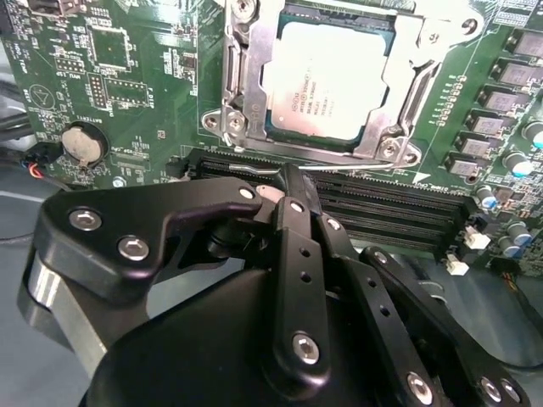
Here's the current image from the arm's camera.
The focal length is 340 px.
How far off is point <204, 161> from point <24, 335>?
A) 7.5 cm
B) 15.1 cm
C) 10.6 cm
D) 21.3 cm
C

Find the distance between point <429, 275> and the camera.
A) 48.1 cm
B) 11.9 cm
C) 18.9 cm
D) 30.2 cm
C

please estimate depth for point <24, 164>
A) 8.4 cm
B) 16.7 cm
B

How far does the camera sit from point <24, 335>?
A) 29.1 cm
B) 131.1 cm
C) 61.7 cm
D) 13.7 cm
D

